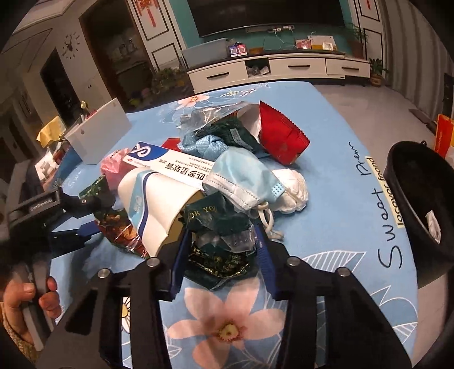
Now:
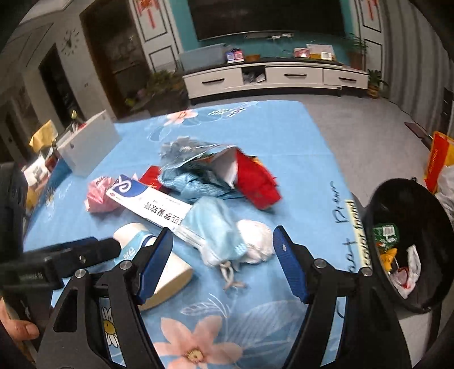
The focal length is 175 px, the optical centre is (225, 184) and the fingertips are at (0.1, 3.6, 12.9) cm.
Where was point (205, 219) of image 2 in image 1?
[237, 162]
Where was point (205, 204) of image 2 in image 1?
[234, 150]
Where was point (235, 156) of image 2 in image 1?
[258, 112]
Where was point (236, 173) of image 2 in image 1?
[260, 128]
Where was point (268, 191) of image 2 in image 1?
[295, 140]
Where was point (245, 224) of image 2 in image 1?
[276, 170]
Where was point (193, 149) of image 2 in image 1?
[215, 110]
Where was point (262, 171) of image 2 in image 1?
[287, 121]
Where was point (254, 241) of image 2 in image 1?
[289, 184]
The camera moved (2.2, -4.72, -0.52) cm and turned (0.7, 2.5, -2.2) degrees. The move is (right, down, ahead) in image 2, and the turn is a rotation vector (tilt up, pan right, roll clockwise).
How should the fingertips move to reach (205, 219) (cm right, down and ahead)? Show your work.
In image 1: (237, 162)
Lens distortion: small
Without the rotation = (237, 162) rotated by (-0.7, -2.5, 2.2) degrees = (230, 165)
Shift in y = 165 - 219 = -54 px
Pixels from centre = 165 - 184 = -19 px
Depth = (focal length * move down - pixels from centre * move ahead) / shift = (175 * (-4.72) - (-19) * (-0.52)) / (-54) = (-826 - 9.88) / (-54) = -835.88 / (-54) = 15.5 cm
Right of the camera = (x - centre x) * depth / focal length = (205 - 225) * 15.5 / 175 = -1.8 cm
Down from the camera = (y - centre y) * depth / focal length = (219 - 184) * 15.5 / 175 = 3.1 cm
Offset = (right, down, depth) - fingertips = (-1.8, 3.1, 15.5) - (0.1, 3.6, 12.9) = (-1.9, -0.5, 2.6) cm
If I closed now, would that point be between the fingertips? no
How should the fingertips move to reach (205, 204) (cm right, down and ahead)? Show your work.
In image 1: (234, 150)
Lens distortion: small
Without the rotation = (234, 150) rotated by (-0.7, -2.5, 2.2) degrees = (228, 152)
Shift in y = 152 - 204 = -52 px
Pixels from centre = 152 - 184 = -32 px
Depth = (focal length * move down - pixels from centre * move ahead) / shift = (175 * (-4.72) - (-32) * (-0.52)) / (-52) = (-826 - 16.64) / (-52) = -842.64 / (-52) = 16.2 cm
Right of the camera = (x - centre x) * depth / focal length = (205 - 225) * 16.2 / 175 = -1.9 cm
Down from the camera = (y - centre y) * depth / focal length = (204 - 184) * 16.2 / 175 = 1.9 cm
Offset = (right, down, depth) - fingertips = (-1.9, 1.9, 16.2) - (0.1, 3.6, 12.9) = (-2.0, -1.7, 3.3) cm
If I closed now, would that point be between the fingertips? no
